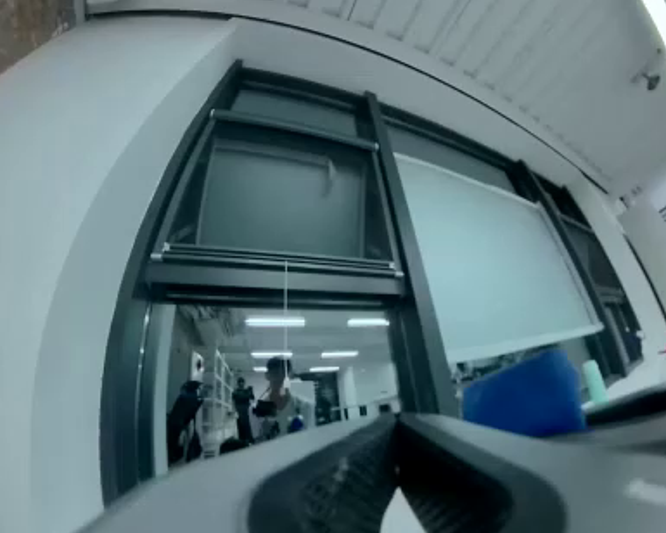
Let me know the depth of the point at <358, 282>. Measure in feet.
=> 2.9 feet.
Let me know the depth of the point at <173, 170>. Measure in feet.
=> 2.7 feet.
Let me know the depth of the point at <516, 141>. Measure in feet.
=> 5.6 feet.
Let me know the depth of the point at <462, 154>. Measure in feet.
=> 5.8 feet.
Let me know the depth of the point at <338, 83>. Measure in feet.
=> 4.9 feet.
